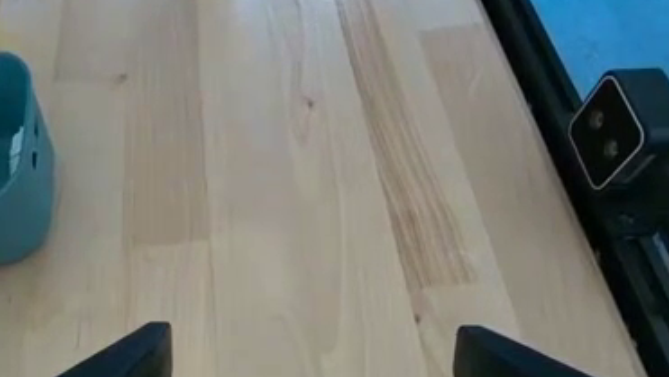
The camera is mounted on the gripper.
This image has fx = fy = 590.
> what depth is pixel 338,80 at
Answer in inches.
Pixel 338,80 has a depth from the camera of 14.5 in.
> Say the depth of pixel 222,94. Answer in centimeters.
In this image, the depth of pixel 222,94 is roughly 35.8 cm.
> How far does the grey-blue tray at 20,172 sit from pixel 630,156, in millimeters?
A straight line from pixel 630,156 to the grey-blue tray at 20,172 would be 277 mm long.
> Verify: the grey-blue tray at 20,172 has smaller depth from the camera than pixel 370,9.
yes
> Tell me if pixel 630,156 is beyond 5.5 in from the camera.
yes
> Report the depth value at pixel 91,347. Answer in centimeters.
Pixel 91,347 has a depth from the camera of 26.0 cm.
